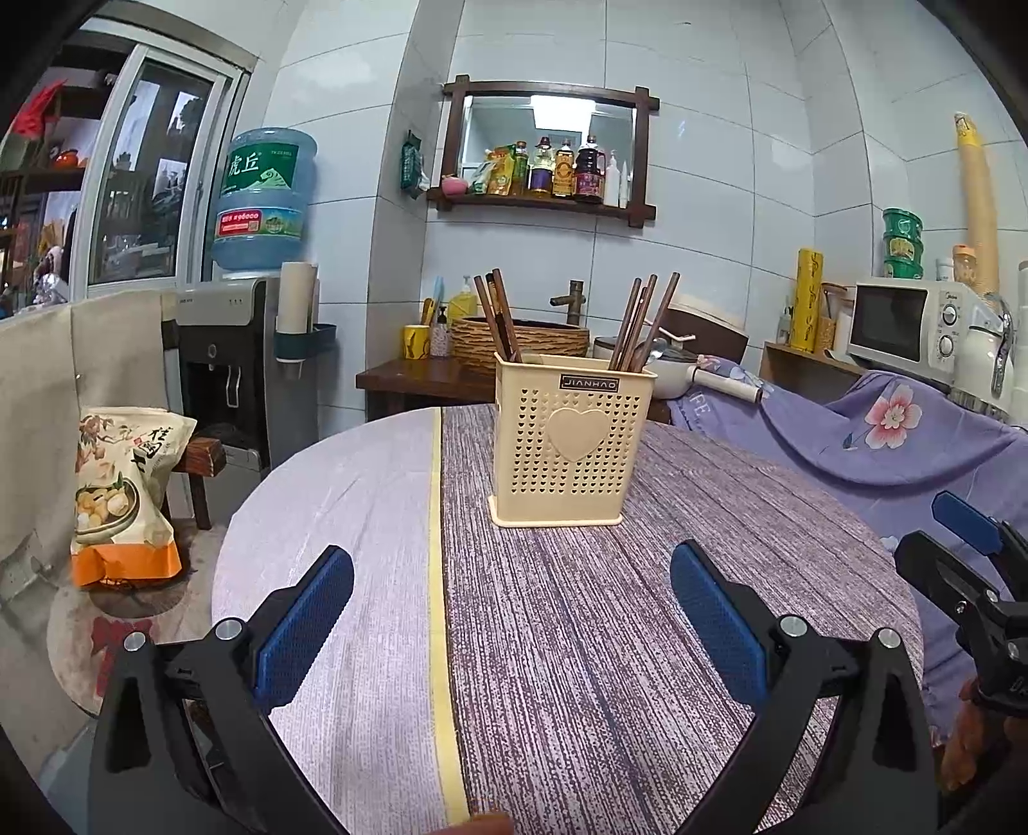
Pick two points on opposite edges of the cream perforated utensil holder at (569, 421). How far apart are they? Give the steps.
Real size ≈ 13.3 cm
Edge pixels: (494, 439), (637, 446)
Size in pixels = √((637 - 494)² + (446 - 439)²) = 143 px
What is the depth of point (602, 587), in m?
0.29
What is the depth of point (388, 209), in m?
0.94
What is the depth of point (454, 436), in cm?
56.5
